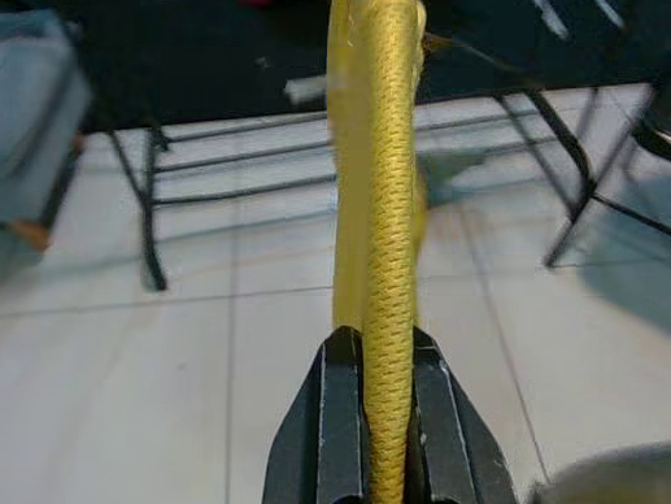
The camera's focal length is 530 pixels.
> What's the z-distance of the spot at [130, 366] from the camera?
The depth is 37.7 inches.
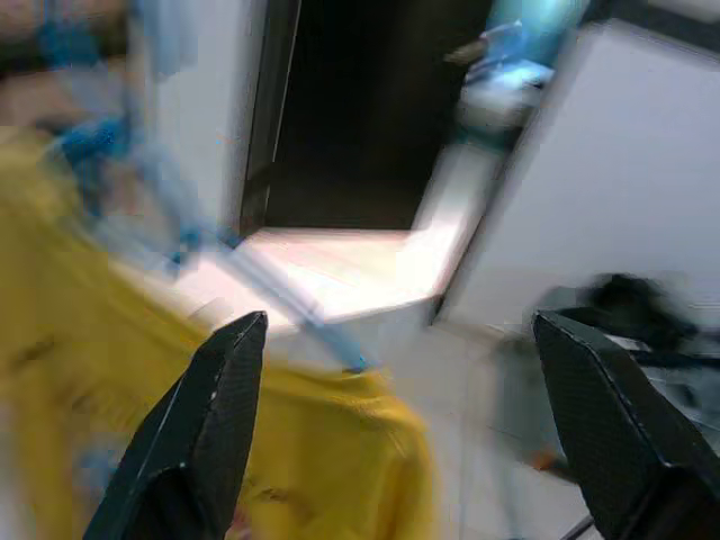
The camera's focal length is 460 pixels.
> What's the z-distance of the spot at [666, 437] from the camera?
The depth is 2.7 inches.
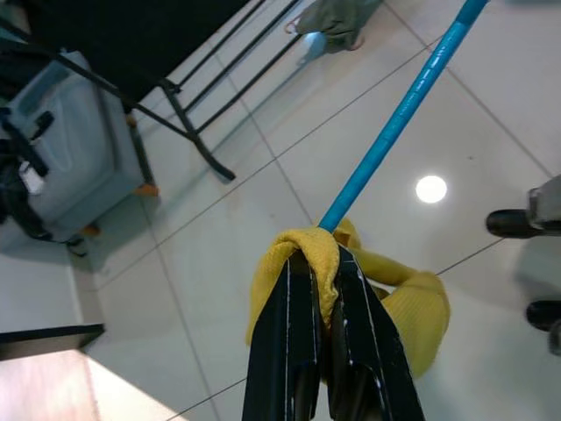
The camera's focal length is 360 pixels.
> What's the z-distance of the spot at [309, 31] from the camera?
The depth is 41.1 inches.
